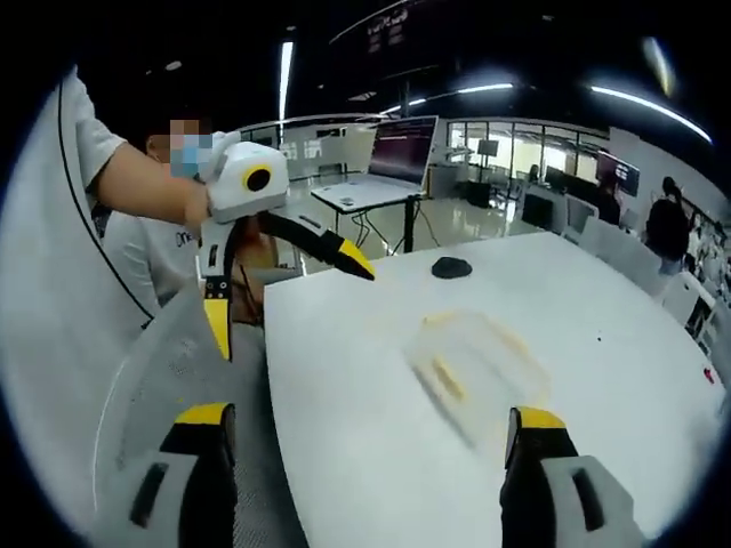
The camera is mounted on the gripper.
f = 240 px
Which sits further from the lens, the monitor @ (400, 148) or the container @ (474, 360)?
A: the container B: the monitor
B
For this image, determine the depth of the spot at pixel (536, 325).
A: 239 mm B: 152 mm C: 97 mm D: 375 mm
D
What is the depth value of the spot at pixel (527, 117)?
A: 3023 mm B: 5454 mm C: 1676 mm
A
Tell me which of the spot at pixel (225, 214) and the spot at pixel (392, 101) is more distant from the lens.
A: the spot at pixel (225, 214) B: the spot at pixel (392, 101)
B
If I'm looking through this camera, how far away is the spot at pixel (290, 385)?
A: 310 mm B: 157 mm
A
